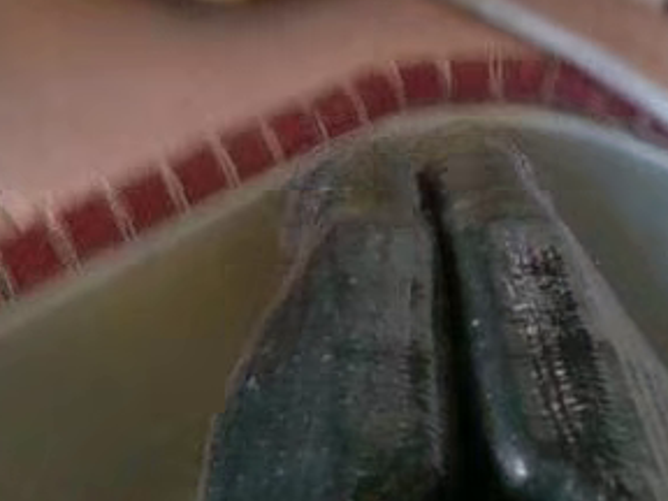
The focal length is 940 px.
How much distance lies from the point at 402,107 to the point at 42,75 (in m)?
0.134

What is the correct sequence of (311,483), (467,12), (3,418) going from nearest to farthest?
(311,483), (3,418), (467,12)

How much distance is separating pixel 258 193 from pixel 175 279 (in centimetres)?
4.0

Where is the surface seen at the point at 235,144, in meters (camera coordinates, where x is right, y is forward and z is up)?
(-0.033, 0.308, 0.036)

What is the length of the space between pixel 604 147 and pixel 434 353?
283 mm

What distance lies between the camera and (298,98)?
327mm

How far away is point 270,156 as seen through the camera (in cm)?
31.4

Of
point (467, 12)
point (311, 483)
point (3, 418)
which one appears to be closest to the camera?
point (311, 483)

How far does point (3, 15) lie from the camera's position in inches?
14.99

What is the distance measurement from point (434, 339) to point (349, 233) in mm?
12

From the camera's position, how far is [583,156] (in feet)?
1.098

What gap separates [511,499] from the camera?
5.9 cm

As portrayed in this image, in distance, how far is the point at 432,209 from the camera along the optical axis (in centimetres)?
7.7

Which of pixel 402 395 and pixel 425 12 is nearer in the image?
pixel 402 395

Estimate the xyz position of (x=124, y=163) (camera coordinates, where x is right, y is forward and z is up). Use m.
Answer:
(-0.067, 0.296, 0.028)

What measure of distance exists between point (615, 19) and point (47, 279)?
247 mm

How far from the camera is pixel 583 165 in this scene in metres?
0.336

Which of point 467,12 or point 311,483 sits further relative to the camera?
point 467,12

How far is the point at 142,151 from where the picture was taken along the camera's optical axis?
0.991 feet

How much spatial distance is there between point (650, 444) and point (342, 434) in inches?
0.76

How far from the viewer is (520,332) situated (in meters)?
0.063

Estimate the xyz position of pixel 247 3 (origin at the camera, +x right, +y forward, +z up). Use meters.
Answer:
(-0.037, 0.387, 0.106)

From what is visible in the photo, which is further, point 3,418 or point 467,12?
point 467,12
